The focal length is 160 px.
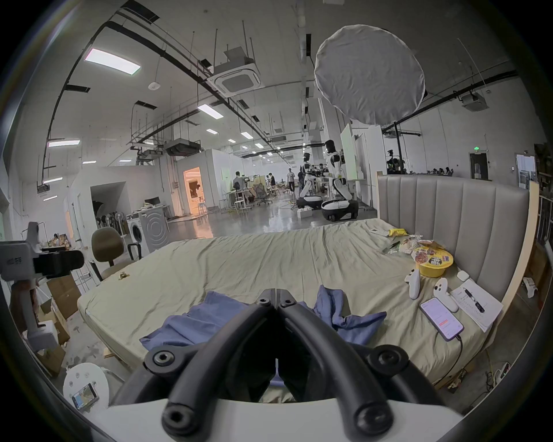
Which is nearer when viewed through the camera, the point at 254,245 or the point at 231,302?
the point at 231,302

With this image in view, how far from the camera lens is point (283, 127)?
25.143 feet

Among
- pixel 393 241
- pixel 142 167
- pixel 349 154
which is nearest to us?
pixel 393 241

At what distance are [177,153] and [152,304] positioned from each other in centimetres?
792.1

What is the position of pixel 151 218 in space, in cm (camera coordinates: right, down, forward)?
(-218.9, -4.6, 232.8)

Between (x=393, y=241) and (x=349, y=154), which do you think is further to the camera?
(x=349, y=154)

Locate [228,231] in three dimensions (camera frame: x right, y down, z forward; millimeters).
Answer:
(-1119, 241, 3689)

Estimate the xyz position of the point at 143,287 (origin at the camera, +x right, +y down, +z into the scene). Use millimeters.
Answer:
(-686, 345, 613)

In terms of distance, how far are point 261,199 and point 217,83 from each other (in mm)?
4792

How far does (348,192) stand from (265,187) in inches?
177.02

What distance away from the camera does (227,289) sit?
0.600 meters

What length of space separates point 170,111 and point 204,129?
210.2 cm

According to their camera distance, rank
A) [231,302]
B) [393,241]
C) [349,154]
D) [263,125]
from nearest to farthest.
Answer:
[231,302]
[393,241]
[349,154]
[263,125]

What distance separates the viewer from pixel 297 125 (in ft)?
24.758

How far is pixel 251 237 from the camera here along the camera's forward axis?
47.98 inches

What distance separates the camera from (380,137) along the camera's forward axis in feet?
7.095

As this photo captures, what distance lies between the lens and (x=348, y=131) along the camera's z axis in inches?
138.12

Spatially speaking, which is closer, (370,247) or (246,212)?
(370,247)

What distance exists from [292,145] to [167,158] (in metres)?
6.359

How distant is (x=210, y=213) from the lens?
695.2 centimetres

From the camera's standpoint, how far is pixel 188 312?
45.9cm

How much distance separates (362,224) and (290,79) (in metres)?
6.965

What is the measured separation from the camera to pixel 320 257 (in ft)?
2.489
